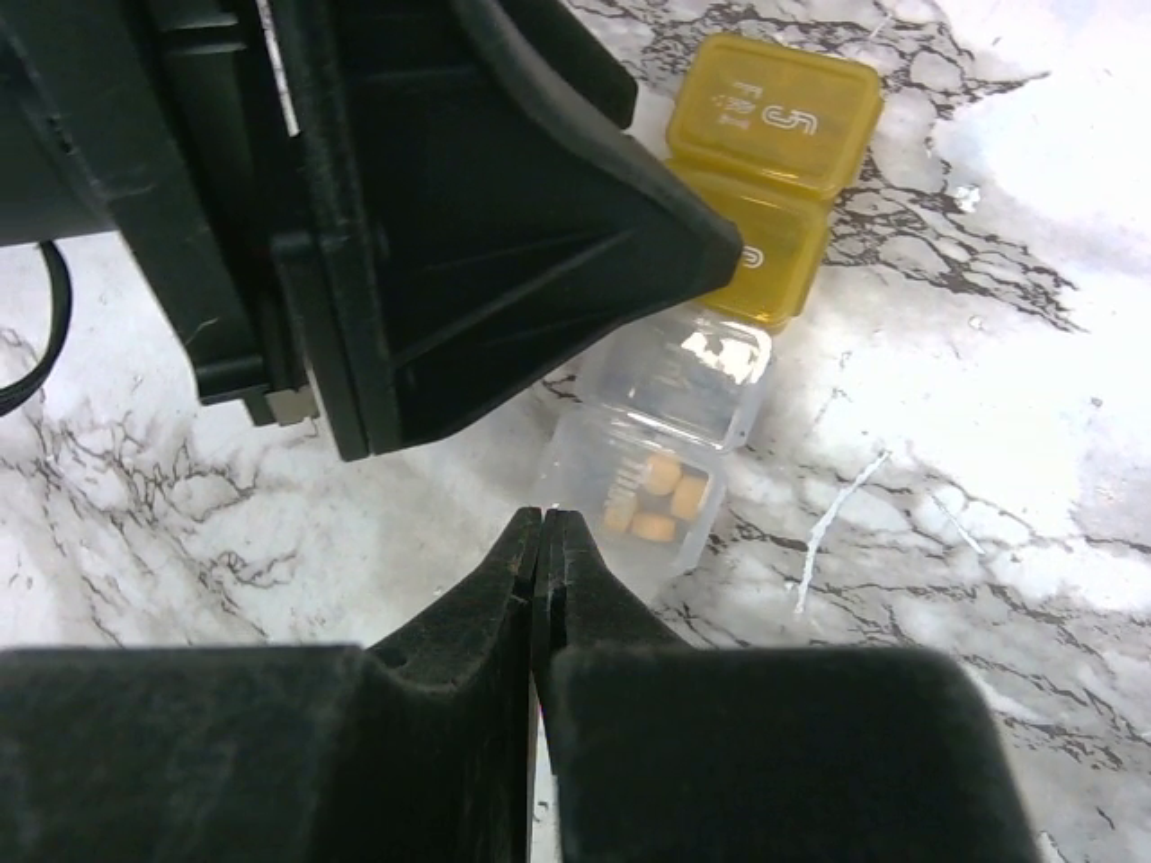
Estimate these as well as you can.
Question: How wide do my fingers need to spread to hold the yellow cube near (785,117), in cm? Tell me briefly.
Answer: About 2.9 cm, judging by the image.

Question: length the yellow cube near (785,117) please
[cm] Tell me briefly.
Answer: 4.1 cm or so.

